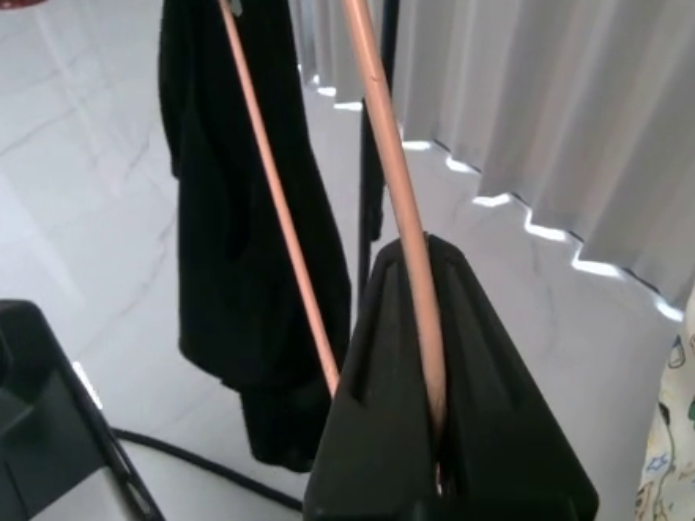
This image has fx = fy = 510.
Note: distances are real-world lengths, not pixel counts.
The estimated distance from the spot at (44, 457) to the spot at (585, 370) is 1.2 metres.
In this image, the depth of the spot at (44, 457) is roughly 0.4 metres.
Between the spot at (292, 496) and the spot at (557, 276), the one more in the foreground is the spot at (292, 496).
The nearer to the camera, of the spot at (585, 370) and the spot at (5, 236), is the spot at (585, 370).
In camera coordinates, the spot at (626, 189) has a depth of 1.3 metres.
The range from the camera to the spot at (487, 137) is 1.6 metres.
